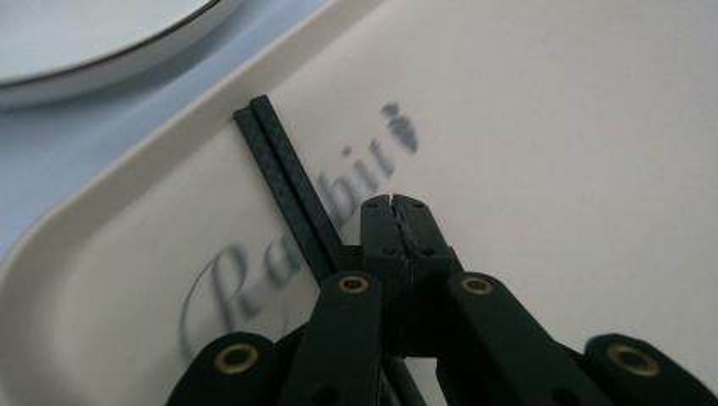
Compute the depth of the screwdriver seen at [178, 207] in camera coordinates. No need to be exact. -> no screwdriver in this image
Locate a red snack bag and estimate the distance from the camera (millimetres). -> can't see any red snack bag
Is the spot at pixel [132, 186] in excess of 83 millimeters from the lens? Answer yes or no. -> yes
